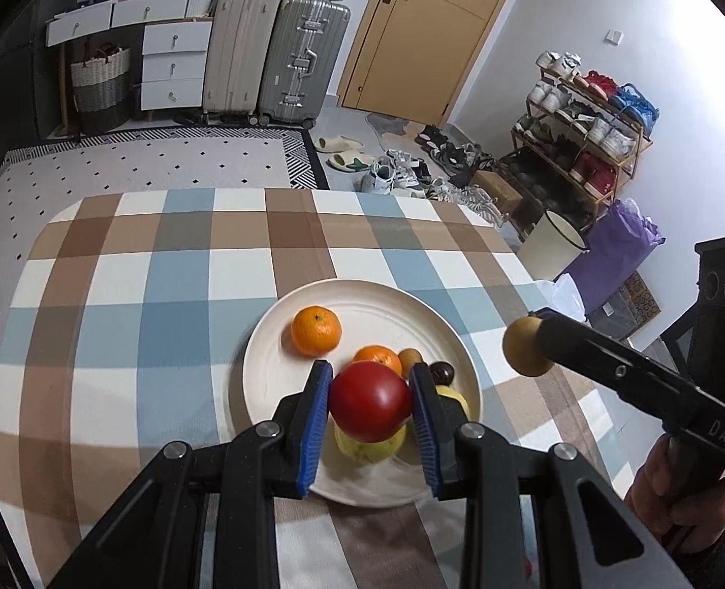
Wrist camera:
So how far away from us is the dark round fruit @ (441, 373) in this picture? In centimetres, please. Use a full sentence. From the viewpoint of this photo, the dark round fruit @ (441, 373) is 29.9 centimeters away.
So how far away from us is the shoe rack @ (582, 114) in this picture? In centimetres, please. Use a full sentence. From the viewpoint of this photo, the shoe rack @ (582, 114) is 114.7 centimeters away.
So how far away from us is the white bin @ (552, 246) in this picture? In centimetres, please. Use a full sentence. From the viewpoint of this photo, the white bin @ (552, 246) is 127.7 centimeters away.
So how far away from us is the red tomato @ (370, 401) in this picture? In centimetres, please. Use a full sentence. From the viewpoint of this photo, the red tomato @ (370, 401) is 10.6 centimeters away.
